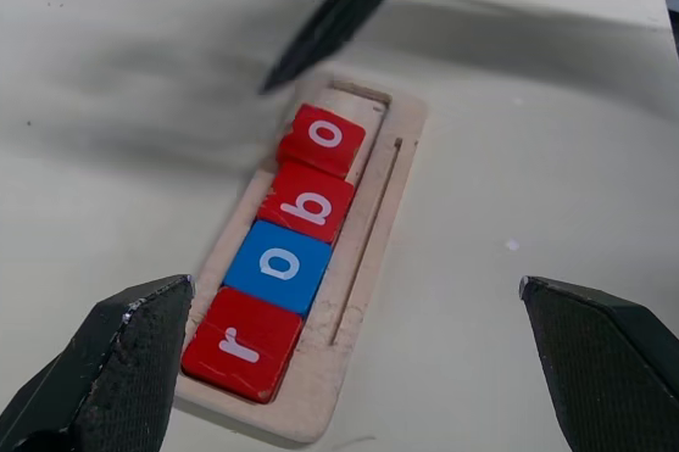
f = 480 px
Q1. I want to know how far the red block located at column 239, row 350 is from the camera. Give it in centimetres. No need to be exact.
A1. 15 centimetres.

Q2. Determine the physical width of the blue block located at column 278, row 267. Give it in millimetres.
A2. Something like 31 millimetres.

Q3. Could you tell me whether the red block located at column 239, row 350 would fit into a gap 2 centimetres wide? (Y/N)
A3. N

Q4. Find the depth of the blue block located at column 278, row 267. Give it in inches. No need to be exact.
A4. 7 inches.

